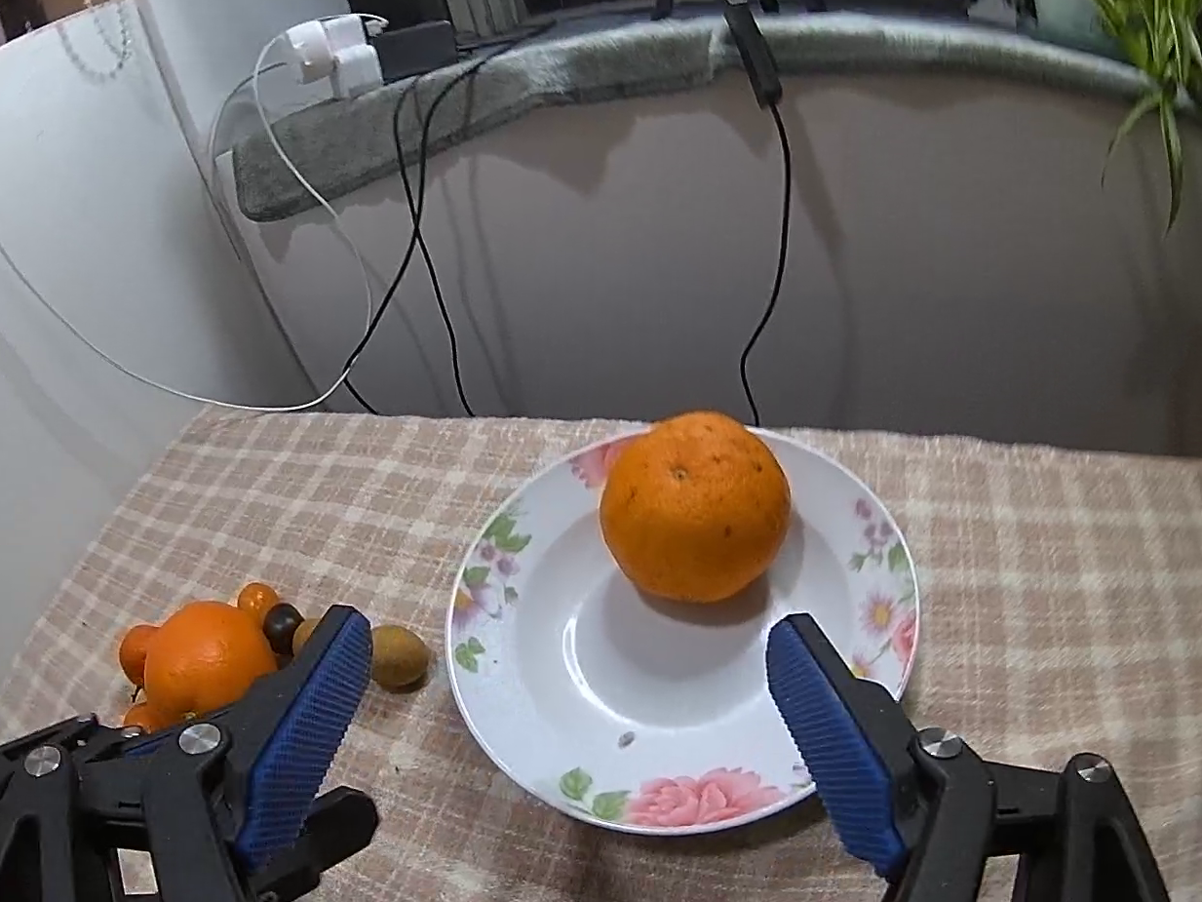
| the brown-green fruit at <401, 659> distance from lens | 23.1 centimetres |
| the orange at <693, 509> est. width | 7.1 centimetres |
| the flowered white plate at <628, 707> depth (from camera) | 20.9 centimetres |
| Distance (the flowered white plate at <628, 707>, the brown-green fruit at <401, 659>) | 9.4 centimetres |
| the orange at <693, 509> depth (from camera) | 20.3 centimetres |
